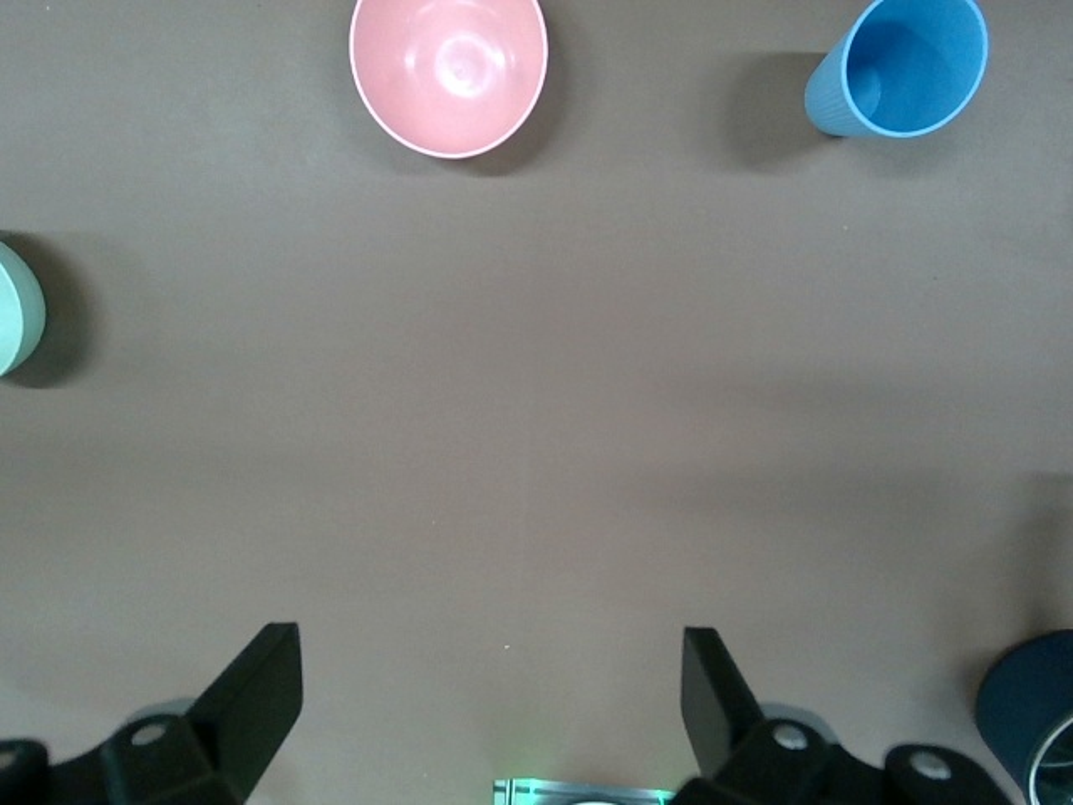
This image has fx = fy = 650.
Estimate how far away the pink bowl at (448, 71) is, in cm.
45.2
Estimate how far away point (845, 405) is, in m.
0.542
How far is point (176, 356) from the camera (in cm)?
56.3
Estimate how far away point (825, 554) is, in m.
0.579
